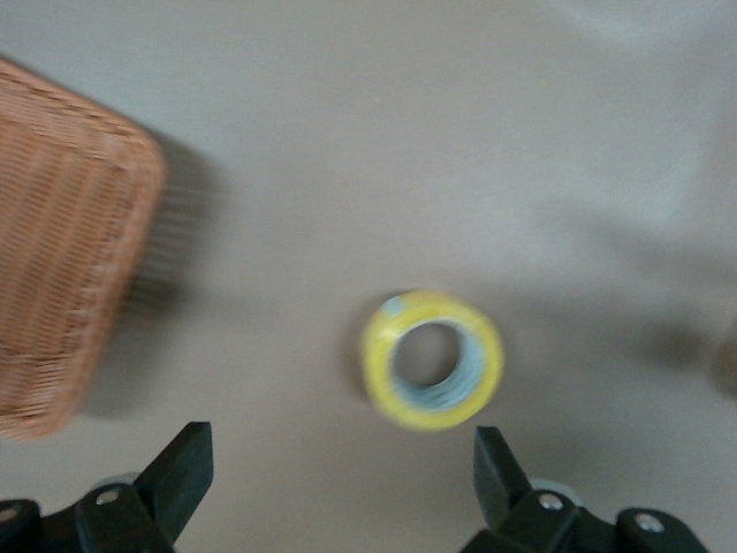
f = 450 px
1. How should the jaws travel relative to themselves to get to the brown basket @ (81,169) in cm?
21.9 centimeters to the left / 13.3 centimeters up / 19.6 centimeters forward
2. How far must the arm move sideways so the gripper is aligned with the tape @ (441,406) in cm?
6.9 centimeters to the right
3. Estimate depth: the tape. Use cm.
about 37.9 centimeters
